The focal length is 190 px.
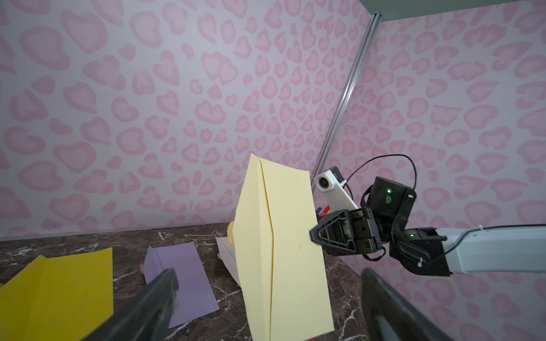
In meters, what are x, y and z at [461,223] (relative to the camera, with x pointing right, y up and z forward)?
(0.612, -0.157, 0.600)

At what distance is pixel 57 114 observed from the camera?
1.348ft

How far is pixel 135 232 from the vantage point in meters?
0.55

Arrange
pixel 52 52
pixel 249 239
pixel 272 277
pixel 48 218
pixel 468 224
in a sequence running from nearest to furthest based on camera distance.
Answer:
pixel 272 277
pixel 249 239
pixel 52 52
pixel 48 218
pixel 468 224

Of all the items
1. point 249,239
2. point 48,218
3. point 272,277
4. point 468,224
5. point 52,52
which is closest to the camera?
point 272,277

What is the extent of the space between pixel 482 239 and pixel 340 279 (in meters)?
0.46

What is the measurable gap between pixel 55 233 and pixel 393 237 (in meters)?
0.75

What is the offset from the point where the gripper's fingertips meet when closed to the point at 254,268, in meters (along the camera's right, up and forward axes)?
(-0.015, -0.060, 0.133)

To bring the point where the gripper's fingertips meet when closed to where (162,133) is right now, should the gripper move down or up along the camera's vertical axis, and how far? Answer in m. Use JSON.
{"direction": "up", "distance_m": 0.146}

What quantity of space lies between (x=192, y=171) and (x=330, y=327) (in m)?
0.54

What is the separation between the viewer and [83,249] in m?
0.45

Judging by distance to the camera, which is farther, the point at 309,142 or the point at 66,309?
the point at 309,142

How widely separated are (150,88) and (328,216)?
1.679 ft

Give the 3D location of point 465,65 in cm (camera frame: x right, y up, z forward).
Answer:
(64.4, 31.8, 61.9)

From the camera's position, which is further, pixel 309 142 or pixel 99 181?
pixel 309 142

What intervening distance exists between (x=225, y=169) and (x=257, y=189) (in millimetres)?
464

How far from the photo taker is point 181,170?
60.7 cm

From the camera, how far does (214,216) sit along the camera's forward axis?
0.74 meters

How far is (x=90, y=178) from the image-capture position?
482 mm

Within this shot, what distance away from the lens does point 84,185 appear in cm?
48.0

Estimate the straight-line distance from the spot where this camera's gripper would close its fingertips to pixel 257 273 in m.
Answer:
0.14

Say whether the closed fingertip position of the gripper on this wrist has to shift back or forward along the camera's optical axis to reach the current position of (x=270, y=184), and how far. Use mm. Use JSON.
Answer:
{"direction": "forward", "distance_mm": 172}

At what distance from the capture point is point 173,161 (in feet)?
1.92

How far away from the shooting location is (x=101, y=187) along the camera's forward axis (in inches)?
19.78

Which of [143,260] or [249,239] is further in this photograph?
[143,260]

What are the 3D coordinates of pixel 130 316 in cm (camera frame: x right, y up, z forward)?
(-4.6, -4.6, 6.4)

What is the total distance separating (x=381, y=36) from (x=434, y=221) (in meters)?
0.72
